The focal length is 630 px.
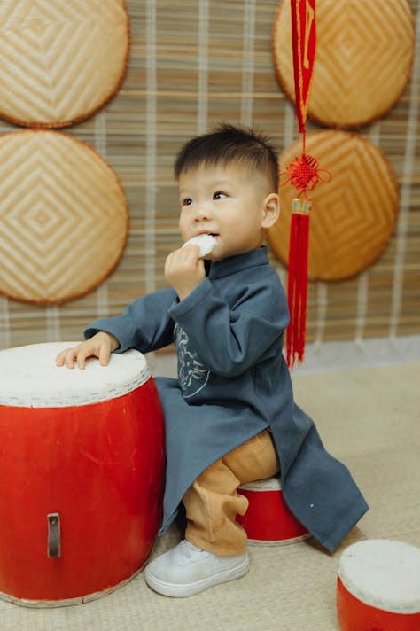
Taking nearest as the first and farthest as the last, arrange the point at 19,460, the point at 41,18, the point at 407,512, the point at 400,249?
1. the point at 19,460
2. the point at 407,512
3. the point at 41,18
4. the point at 400,249

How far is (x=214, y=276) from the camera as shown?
1.06m

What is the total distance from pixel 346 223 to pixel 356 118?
296 mm

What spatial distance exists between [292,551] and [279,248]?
94 cm

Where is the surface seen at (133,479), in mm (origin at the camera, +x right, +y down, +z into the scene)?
(-111, 237, 916)

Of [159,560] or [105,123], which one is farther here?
[105,123]

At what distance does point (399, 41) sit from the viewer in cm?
178

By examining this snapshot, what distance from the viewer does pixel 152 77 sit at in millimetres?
1626

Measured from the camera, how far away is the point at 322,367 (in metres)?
1.95

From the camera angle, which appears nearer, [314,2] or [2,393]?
[2,393]

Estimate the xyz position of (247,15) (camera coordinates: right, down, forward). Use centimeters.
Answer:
(10, -78, 166)

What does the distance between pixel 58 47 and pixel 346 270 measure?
100 centimetres

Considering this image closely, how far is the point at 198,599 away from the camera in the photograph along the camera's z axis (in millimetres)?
945

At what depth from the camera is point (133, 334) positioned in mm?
1083

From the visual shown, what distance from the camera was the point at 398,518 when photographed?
45.7 inches

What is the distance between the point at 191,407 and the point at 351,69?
46.1 inches

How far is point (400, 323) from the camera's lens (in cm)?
203

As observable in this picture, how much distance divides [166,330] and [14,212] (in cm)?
65

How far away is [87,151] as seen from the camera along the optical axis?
1.60 metres

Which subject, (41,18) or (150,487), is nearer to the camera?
(150,487)

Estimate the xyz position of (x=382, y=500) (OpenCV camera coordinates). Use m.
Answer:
(0.33, 0.36, 1.22)

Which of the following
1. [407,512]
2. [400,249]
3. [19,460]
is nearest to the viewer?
[19,460]

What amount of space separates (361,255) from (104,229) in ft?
2.53
